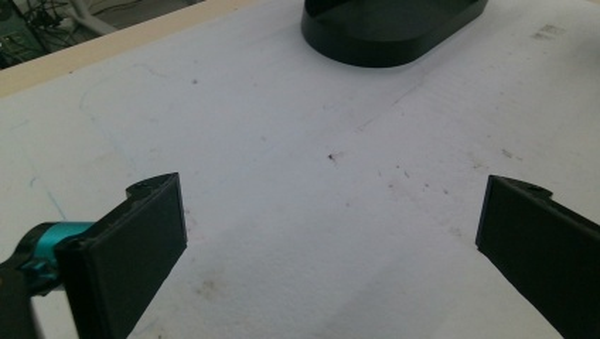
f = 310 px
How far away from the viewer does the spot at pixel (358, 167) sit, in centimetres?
23.7
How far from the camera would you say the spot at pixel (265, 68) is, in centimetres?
31.1
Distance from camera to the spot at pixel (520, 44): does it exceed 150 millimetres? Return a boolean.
True
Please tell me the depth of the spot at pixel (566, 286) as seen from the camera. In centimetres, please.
6.8
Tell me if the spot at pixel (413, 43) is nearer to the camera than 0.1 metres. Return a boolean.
False
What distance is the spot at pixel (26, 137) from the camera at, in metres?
0.245
